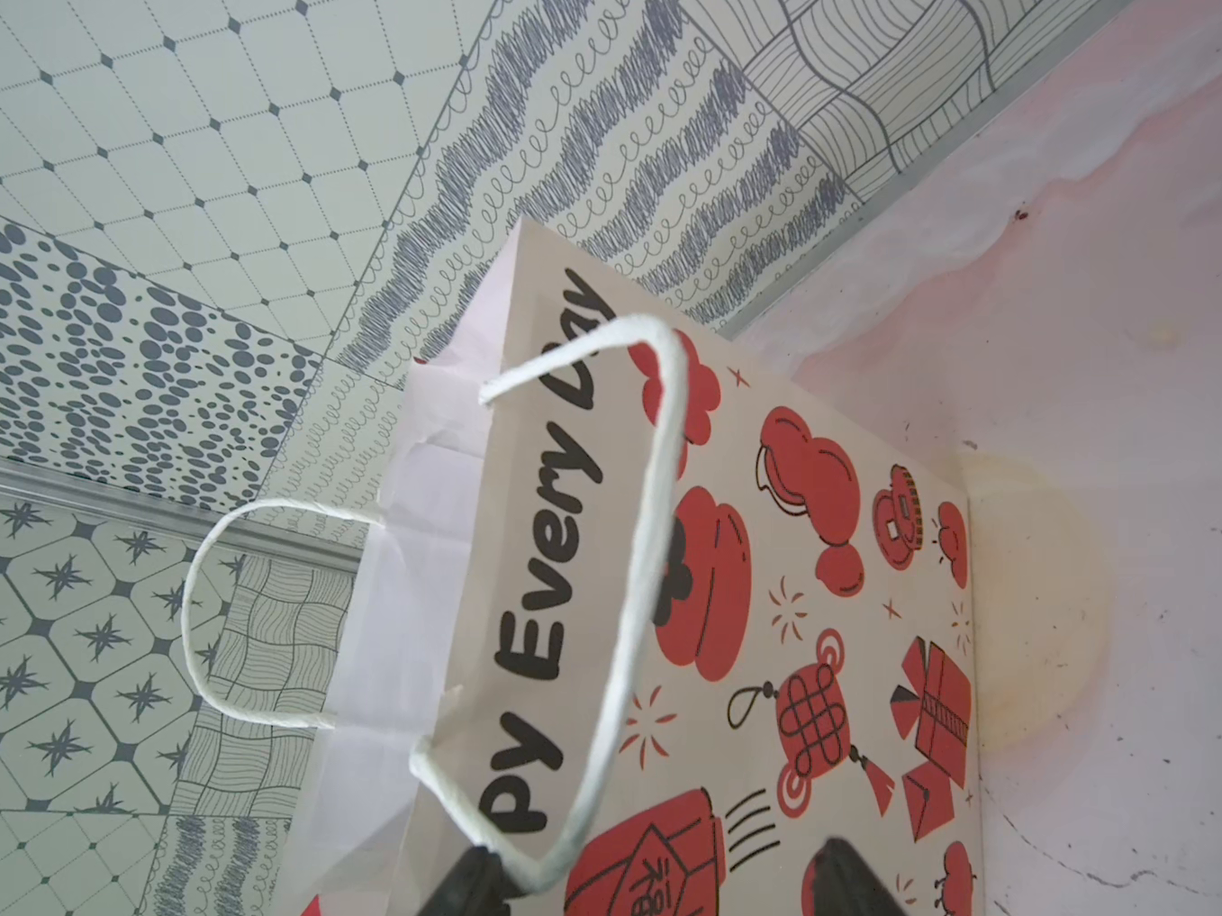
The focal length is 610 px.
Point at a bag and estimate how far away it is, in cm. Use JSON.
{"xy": [798, 700], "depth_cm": 20.8}
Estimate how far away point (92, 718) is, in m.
0.684
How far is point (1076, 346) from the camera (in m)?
0.302
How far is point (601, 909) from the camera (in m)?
0.149
